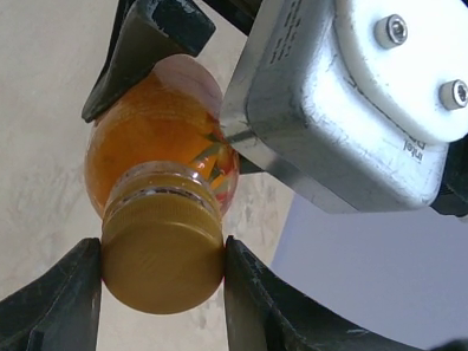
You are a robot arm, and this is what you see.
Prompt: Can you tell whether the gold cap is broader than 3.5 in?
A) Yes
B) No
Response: B

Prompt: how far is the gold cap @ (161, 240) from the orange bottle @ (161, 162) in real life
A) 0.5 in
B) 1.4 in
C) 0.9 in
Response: B

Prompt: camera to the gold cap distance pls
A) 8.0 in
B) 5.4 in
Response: B

